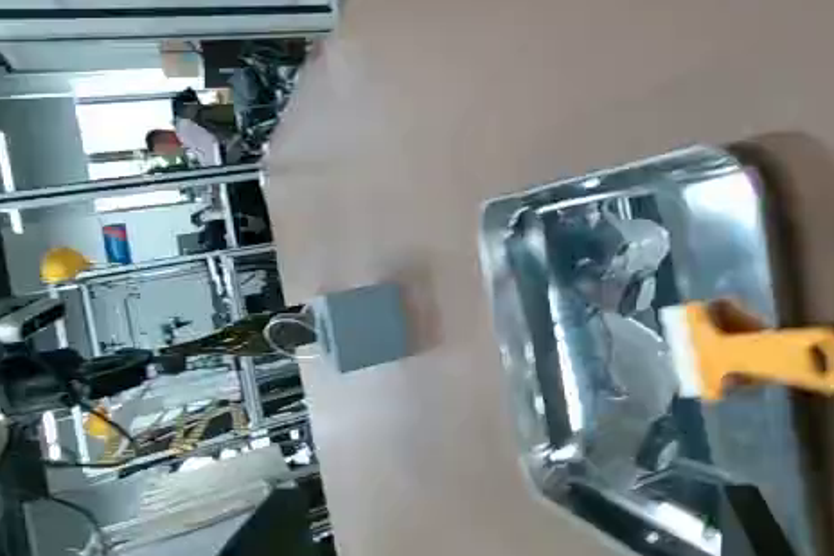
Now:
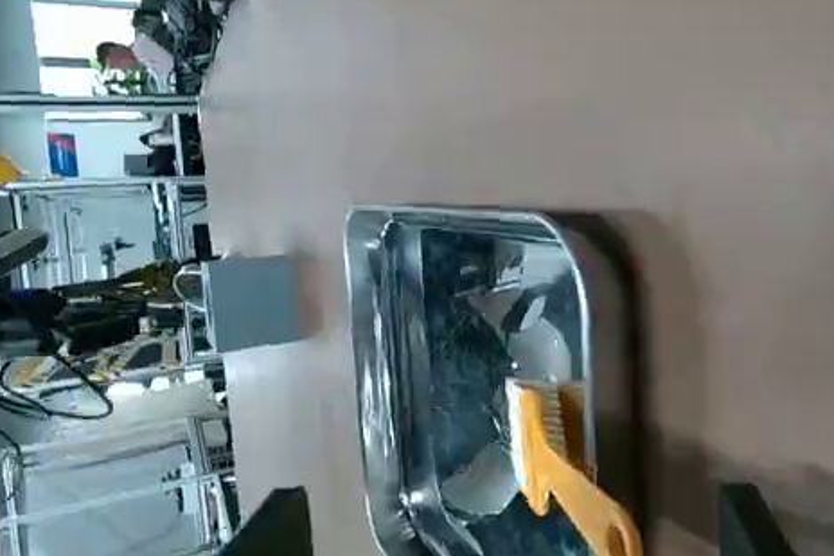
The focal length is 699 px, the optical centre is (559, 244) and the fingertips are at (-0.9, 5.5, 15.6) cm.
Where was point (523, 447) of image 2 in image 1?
[688, 354]
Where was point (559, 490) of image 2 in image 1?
[740, 361]
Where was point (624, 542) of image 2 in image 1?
[824, 351]
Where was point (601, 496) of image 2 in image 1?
[792, 333]
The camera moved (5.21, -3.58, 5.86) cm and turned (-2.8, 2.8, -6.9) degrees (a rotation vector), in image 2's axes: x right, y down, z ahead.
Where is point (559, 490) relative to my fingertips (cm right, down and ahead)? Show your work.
Match in image 1: (740, 361)
Lens distortion: small
Without the rotation = (740, 361) rotated by (2.8, -2.8, 6.9) degrees = (690, 344)
Disparity in y = 344 − 490 = -146 px
Pixels from centre = 344 − 244 = 100 px
Depth = (focal length × move down − pixels from centre × move ahead) ÷ disparity = (699 × (-3.58) − 100 × 5.86) ÷ (-146) = (-2502.42 − 586) ÷ (-146) = -3088.42 ÷ (-146) = 21.2 cm
Right of the camera = (x − centre x) × depth ÷ focal length = (559 − 559) × 21.2 ÷ 699 = 0.0 cm
Down from the camera = (y − centre y) × depth ÷ focal length = (490 − 244) × 21.2 ÷ 699 = 7.5 cm
From the fingertips = (right, down, depth) − fingertips = (0.0, 7.5, 21.2) − (-0.9, 5.5, 15.6) = (0.9, 2.0, 5.6) cm
If I closed now, would that point be between the fingertips? no
